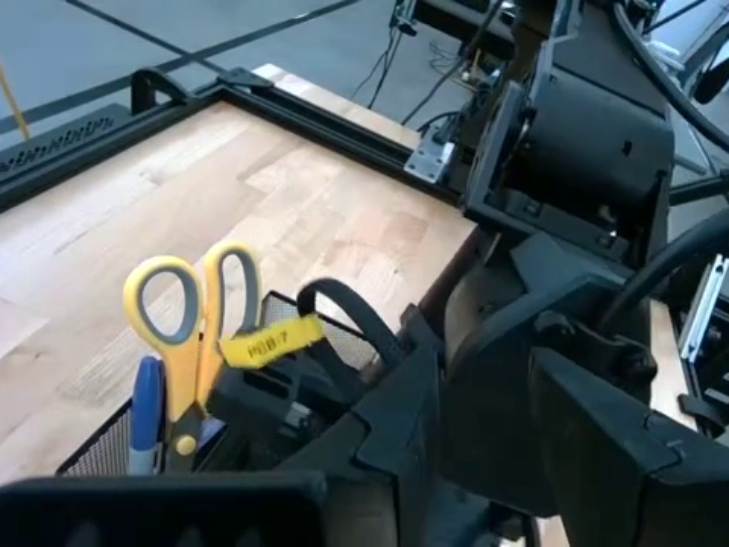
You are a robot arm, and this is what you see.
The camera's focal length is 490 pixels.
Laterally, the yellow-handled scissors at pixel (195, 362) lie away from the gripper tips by 125 millimetres to the left.
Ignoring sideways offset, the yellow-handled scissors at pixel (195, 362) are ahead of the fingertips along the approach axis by 109 millimetres.
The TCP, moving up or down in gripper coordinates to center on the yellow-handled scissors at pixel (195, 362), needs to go 62 millimetres down.
